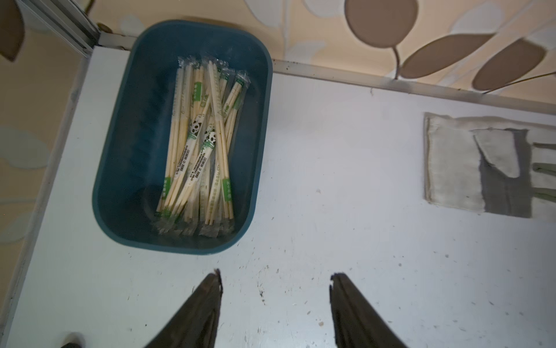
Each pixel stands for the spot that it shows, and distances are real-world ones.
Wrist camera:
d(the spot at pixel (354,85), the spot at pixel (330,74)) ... 4.1 cm
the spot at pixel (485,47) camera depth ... 26.5 cm
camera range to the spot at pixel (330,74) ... 31.0 cm
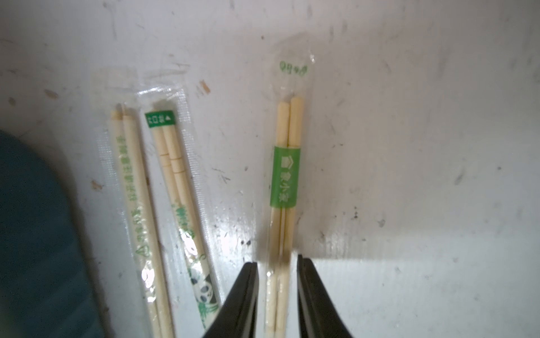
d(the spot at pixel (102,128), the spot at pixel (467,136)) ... 16.8 cm
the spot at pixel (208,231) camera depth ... 9.9 cm
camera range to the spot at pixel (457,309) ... 10.8 cm
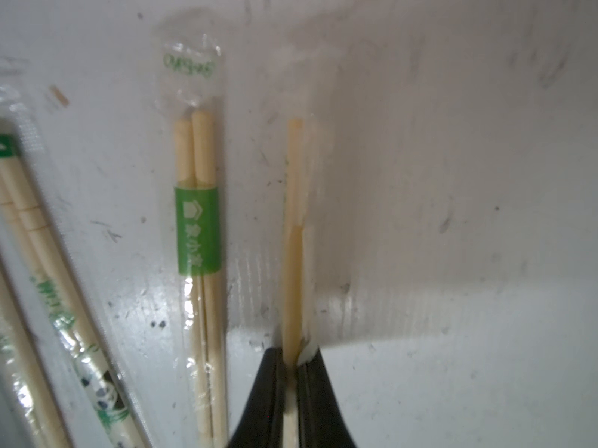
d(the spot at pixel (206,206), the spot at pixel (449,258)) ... 8.6 cm
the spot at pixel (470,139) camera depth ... 8.2 cm
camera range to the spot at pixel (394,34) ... 7.1 cm
